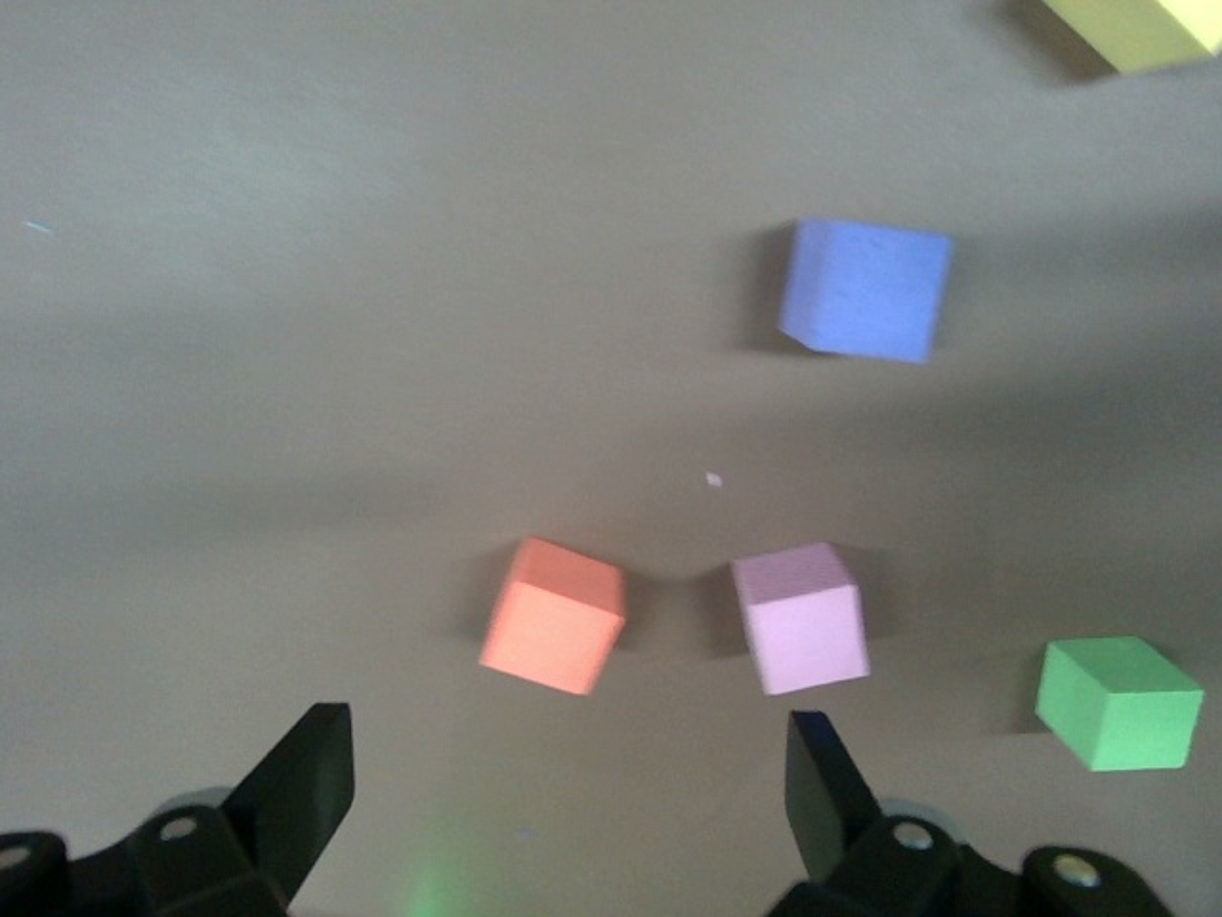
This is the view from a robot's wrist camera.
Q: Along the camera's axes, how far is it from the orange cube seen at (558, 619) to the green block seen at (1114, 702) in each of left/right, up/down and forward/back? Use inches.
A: 13.1 to the right, 2.2 down, 1.0 forward
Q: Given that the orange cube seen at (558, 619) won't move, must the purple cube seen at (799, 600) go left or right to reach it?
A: left
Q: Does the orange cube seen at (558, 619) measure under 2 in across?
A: No
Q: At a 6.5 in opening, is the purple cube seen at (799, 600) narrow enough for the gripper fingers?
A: Yes
